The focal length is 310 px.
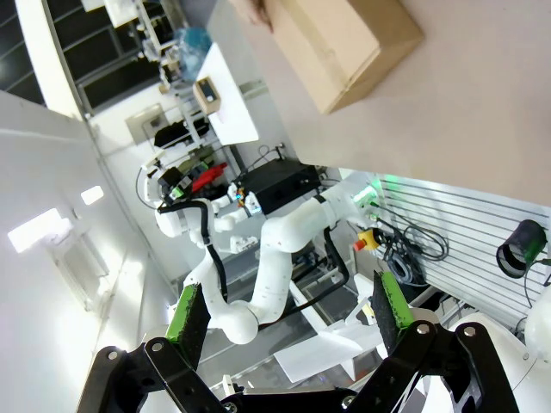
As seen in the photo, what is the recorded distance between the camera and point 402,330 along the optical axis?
0.099 metres

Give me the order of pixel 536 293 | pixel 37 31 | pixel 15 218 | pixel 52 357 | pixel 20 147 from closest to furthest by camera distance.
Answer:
pixel 536 293
pixel 52 357
pixel 15 218
pixel 20 147
pixel 37 31

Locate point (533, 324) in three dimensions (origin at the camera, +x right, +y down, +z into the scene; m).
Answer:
(0.340, 0.148, 0.293)

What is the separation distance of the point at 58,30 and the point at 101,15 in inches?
30.80

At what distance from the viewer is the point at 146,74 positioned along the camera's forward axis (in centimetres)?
464.9

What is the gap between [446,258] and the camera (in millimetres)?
832

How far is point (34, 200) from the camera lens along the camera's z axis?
7.483 feet

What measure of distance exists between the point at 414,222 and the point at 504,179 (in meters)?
0.526

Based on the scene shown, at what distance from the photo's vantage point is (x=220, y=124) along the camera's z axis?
7.364 ft

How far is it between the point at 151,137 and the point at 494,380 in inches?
220.37

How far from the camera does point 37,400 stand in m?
1.180

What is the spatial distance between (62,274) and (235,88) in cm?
212.7

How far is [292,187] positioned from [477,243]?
222.2 cm

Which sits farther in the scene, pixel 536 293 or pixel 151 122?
pixel 151 122

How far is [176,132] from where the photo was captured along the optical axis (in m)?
5.110

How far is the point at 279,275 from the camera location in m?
1.006

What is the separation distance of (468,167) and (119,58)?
17.767ft

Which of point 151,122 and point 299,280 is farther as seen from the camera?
point 151,122

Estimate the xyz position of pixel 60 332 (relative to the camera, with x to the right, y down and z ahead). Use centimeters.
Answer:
(-158.3, 88.2, 180.3)

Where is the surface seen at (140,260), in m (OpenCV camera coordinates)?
(-2.112, 0.743, 4.560)

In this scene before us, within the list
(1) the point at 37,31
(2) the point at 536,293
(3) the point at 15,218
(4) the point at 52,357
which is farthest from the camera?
(1) the point at 37,31

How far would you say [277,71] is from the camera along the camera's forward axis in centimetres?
90.9

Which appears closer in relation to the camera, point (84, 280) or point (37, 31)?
point (84, 280)
